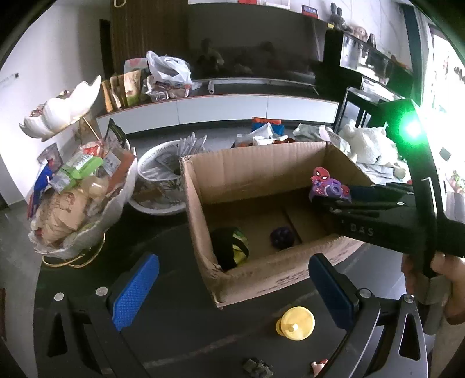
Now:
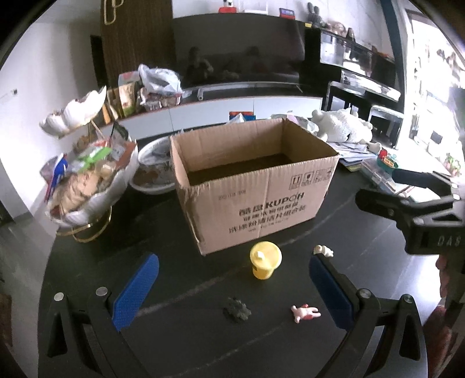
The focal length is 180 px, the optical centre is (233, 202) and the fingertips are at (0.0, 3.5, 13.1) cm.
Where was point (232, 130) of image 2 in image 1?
[266, 154]
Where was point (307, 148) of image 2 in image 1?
[348, 178]
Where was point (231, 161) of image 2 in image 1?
[261, 194]
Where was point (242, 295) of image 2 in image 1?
[263, 354]
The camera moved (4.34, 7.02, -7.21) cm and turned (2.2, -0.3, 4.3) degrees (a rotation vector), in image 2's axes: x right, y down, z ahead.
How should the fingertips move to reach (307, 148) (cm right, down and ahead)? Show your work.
In image 1: (348, 178)
Lens distortion: too large to triangulate
Estimated depth ≈ 29.1 cm
Right of the camera ≈ 13.3 cm
Down from the camera ≈ -9.7 cm
From the fingertips = (right, down, depth) - fingertips = (13.3, -9.7, 29.1) - (0.0, 3.5, 13.1) = (13.3, -13.2, 16.0) cm
Between the fingers? no
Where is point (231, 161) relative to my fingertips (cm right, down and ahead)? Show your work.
In image 1: (261, 194)
Lens distortion: small
Corrected for the turn = (261, 194) rotated by (-2.2, 0.3, -4.3) degrees = (262, 199)
Parallax in y = 199 - 161 = 38 px
Pixels from centre = 199 - 202 = -3 px
Depth = (focal length * move down - pixels from centre * move ahead) / parallax = (180 * 7.02 - (-3) * (-7.21)) / 38 = (1263.6 - 21.63) / 38 = 1241.97 / 38 = 32.7 cm
Right of the camera = (x - centre x) * depth / focal length = (231 - 233) * 32.7 / 180 = -0.4 cm
Down from the camera = (y - centre y) * depth / focal length = (161 - 202) * 32.7 / 180 = -7.4 cm
From the fingertips = (right, down, depth) - fingertips = (-0.4, -7.4, 32.7) - (0.0, 3.5, 13.1) = (-0.4, -10.9, 19.6) cm
Between the fingers? no
